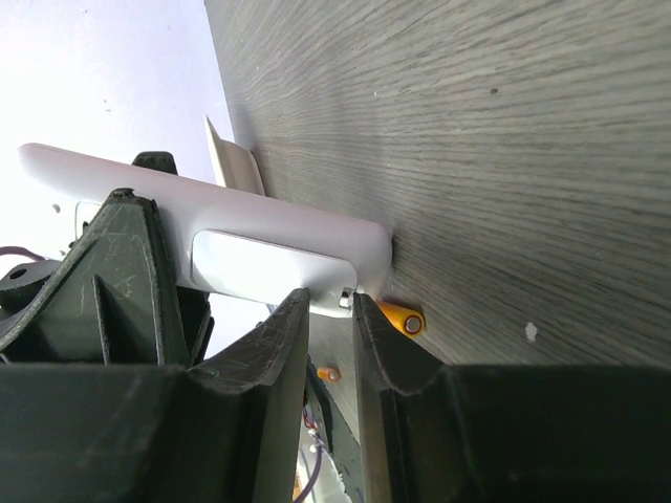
### Which is further into the scene, the remote at (211, 225) or the spot at pixel (345, 175)?
The spot at pixel (345, 175) is the more distant one.

### Which is further into the scene, the orange battery at (403, 319) or the spot at pixel (277, 410)?
The orange battery at (403, 319) is the more distant one.

### Which is further into the scene, the spot at pixel (296, 415) or the spot at pixel (123, 167)?
The spot at pixel (123, 167) is the more distant one.

### Which is further into the scene, the spot at pixel (354, 274) or the spot at pixel (124, 33)?
The spot at pixel (124, 33) is the more distant one.

### How far back from the lens is the spot at pixel (109, 166)?
About 5.6in.

